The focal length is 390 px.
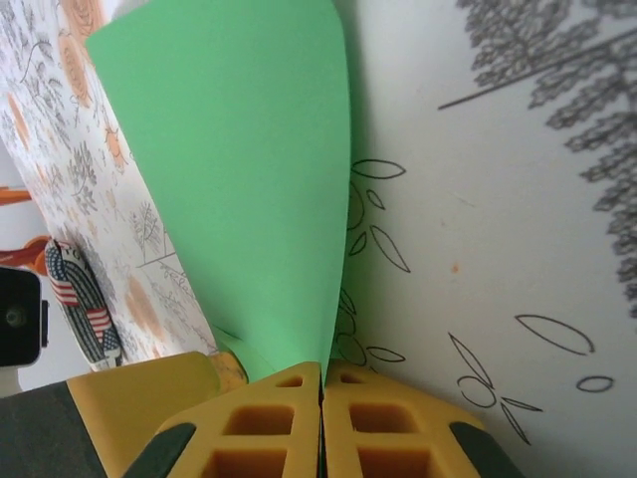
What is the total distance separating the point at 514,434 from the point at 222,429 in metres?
0.049

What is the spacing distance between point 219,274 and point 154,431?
0.162 ft

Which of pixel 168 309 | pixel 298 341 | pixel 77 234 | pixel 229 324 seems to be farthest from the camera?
pixel 77 234

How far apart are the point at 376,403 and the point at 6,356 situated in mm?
166

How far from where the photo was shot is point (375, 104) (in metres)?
0.061

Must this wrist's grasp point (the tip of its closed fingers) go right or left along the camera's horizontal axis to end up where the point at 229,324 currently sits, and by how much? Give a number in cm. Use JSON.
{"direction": "left", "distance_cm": 3.3}

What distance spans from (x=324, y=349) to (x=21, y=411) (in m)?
0.092

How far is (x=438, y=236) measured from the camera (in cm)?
6.2

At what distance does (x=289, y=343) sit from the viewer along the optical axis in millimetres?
110

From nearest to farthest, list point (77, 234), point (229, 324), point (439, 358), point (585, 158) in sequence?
point (585, 158) → point (439, 358) → point (229, 324) → point (77, 234)

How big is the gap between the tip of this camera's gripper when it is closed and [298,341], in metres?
0.015

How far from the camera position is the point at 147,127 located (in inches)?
4.96

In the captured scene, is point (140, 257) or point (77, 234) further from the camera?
point (77, 234)

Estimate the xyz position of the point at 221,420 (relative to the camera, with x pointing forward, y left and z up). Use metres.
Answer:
(0.066, 0.017, -0.031)

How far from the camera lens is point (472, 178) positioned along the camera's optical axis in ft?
0.178

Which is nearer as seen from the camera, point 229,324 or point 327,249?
point 327,249

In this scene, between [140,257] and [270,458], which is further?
[140,257]

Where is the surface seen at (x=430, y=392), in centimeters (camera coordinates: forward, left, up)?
(7.8, -2.2, -3.1)

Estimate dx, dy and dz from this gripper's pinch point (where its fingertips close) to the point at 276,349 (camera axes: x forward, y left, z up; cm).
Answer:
(2.5, 1.4, 0.1)

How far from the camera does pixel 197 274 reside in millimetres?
146

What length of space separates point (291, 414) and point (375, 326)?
2.5 cm

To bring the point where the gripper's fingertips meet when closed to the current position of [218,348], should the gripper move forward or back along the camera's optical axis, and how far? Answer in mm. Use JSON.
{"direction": "forward", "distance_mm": 72}

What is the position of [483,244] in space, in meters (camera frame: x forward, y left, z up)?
(0.057, -0.024, -0.001)

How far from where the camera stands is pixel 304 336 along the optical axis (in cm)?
10.2

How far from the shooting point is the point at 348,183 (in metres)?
0.070

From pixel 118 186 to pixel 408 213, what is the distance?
6.50 inches

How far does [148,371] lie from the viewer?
0.123 meters
